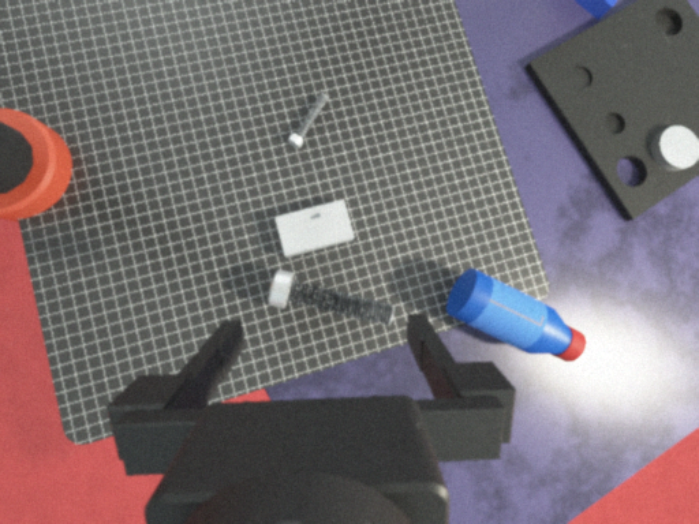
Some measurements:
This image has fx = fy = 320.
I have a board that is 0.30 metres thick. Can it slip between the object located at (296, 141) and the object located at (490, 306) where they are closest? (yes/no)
no

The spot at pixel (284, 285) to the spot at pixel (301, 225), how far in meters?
0.06

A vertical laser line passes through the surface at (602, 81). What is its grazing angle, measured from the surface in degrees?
90

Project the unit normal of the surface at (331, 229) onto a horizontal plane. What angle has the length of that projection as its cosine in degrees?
90

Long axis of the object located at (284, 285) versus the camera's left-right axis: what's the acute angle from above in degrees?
13

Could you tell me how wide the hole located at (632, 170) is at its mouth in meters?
0.03

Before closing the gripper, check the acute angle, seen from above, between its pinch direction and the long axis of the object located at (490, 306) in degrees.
28

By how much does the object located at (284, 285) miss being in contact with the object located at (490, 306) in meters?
0.05

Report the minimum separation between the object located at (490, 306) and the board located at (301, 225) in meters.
0.10

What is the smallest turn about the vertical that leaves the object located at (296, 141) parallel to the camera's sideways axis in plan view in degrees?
60

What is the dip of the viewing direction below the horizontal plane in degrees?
83

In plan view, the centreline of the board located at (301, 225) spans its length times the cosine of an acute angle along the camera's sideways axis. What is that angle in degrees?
16

